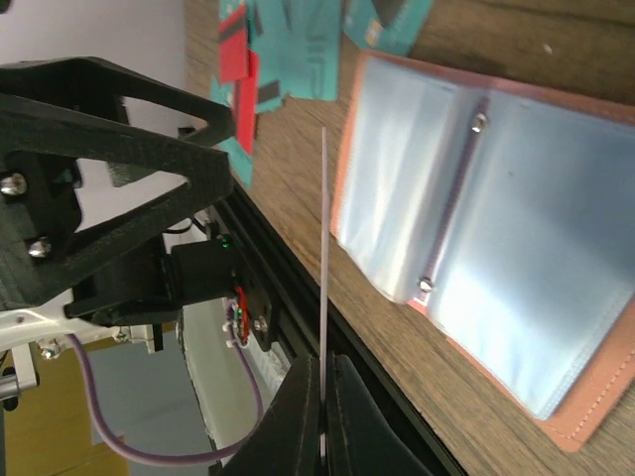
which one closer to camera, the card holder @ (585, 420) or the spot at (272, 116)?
Closer: the card holder @ (585, 420)
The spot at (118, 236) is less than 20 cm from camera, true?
yes
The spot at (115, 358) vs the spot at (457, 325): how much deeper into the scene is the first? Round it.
The spot at (115, 358) sits 347 cm further back.
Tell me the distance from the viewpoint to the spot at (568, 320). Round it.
Approximately 12 cm.
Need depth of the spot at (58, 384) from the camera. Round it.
337 cm, roughly.
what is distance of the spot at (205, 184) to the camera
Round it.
That's 13 cm.
